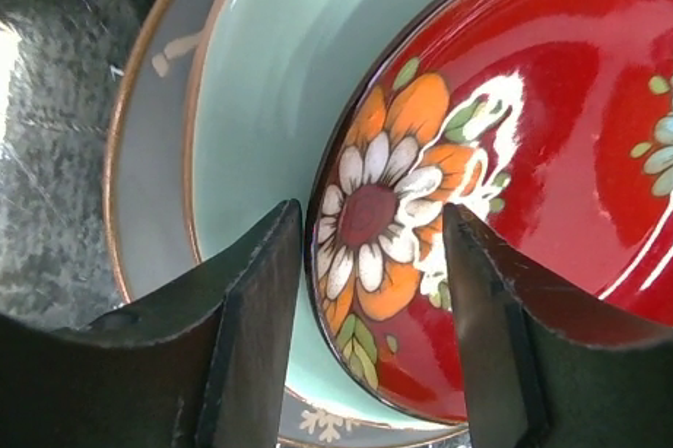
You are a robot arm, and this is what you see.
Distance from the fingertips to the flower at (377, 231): 11 millimetres.
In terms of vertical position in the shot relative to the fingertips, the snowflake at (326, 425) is further down.
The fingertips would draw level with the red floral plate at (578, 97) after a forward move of 39 millimetres.
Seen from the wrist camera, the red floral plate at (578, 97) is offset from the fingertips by 59 millimetres to the right.
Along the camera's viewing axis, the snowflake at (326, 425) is 195 millimetres out.
